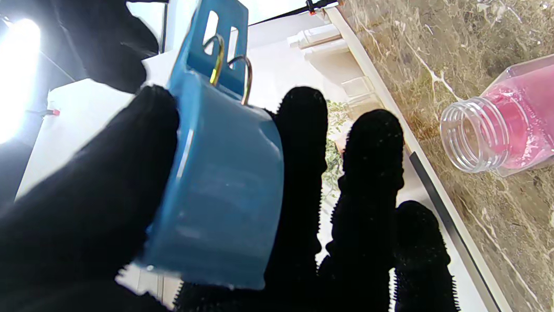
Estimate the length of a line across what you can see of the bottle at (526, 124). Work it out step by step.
Real span ≈ 6.0 cm
Endpoints: (510, 67), (538, 164)
Apparent span = √((538 − 510)² + (164 − 67)²) = 101 px
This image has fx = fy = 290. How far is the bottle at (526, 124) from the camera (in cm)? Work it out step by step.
Depth = focal length × real span ÷ apparent span = 290 × 6.0 ÷ 101 = 17.2 cm
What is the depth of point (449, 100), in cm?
42.3
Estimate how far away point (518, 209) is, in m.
0.35
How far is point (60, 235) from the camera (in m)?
0.06
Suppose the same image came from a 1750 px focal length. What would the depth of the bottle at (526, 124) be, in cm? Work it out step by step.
Depth = focal length × real span ÷ apparent span = 1750 × 6.0 ÷ 101 = 104.0 cm
